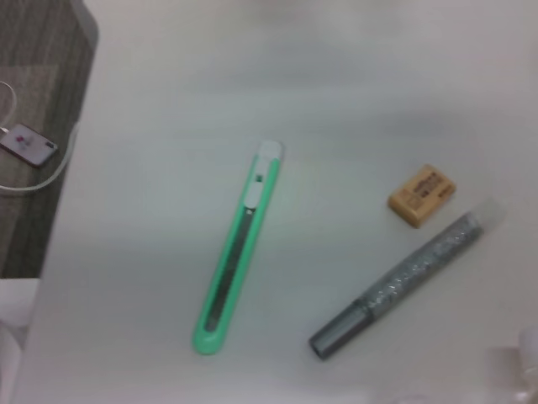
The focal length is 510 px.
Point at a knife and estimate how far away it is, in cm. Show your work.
Location: (240, 248)
Edges: (203, 353), (275, 142)
Size in pixels = √((275 - 203)² + (353 - 142)²) = 223 px
Actual size ≈ 13.1 cm
Depth = focal length × actual size / size in pixels = 510 × 13.1 / 223 = 30.0 cm
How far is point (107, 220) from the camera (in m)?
0.297
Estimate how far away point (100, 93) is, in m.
0.347
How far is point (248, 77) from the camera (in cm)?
35.1
